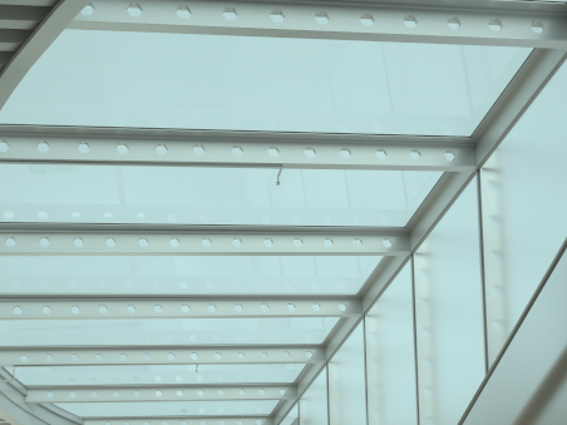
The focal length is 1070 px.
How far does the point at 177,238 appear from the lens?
1072cm

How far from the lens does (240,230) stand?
10850 millimetres

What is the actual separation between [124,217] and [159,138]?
1.47m

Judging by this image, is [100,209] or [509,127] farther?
[100,209]

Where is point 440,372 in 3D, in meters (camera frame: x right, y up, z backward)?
(1.44, -1.38, -9.94)

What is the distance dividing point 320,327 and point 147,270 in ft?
9.45

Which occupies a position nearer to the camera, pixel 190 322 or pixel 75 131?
pixel 75 131

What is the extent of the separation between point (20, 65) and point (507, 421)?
4.02 m

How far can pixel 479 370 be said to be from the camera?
9029 mm

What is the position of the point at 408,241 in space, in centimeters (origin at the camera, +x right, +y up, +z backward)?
(124, -28, -1122)

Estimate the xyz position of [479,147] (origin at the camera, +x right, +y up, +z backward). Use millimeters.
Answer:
(1622, 494, -9633)

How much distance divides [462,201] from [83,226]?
3.44 meters

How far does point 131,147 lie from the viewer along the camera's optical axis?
9.08 meters

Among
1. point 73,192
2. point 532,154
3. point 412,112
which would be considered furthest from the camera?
point 73,192

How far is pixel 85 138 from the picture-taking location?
9021mm

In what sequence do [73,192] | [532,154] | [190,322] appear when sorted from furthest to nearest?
1. [190,322]
2. [73,192]
3. [532,154]

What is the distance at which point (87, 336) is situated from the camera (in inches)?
521

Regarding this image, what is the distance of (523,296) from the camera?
330 inches

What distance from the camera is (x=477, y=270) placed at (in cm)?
939

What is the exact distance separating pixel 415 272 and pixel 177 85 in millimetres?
3476

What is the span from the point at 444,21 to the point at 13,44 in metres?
2.83

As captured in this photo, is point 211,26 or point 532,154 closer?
point 211,26

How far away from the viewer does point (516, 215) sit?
28.7 ft
